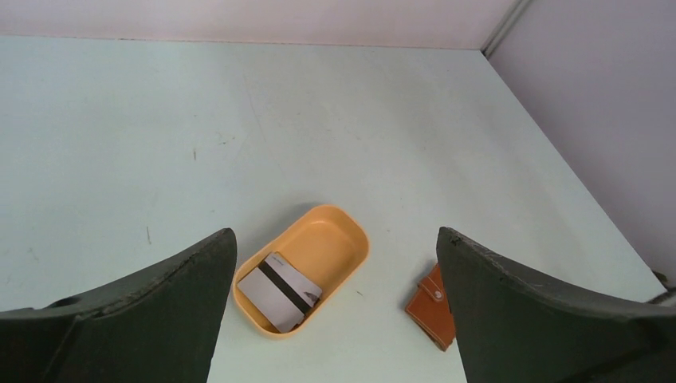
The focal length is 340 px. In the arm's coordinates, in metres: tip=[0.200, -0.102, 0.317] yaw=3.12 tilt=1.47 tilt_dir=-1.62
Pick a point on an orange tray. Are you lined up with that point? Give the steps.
Orange tray: pixel (322, 243)
Spot straight below the gripper: (265, 349)
Error right in the image ≈ 0.064 m
Error up in the image ≈ 0.140 m
Image right, in the arm's axes = (cos(yaw), sin(yaw)) = (cos(3.12), sin(3.12)) = (-1.000, 0.022)
Image up, in the arm's axes = (-sin(yaw), cos(yaw)) = (-0.022, -1.000)
Move = error right × image right + error up × image up = 0.064 × (-1.000, 0.022) + 0.140 × (-0.022, -1.000) = (-0.067, -0.139) m
New position = tip + move = (0.200, -0.102) + (-0.067, -0.139) = (0.133, -0.241) m
Length of the move = √((-0.067)² + (-0.139)²) = 0.154 m
Lined up (within 0.02 m)? 0.154 ≥ 0.02, so no
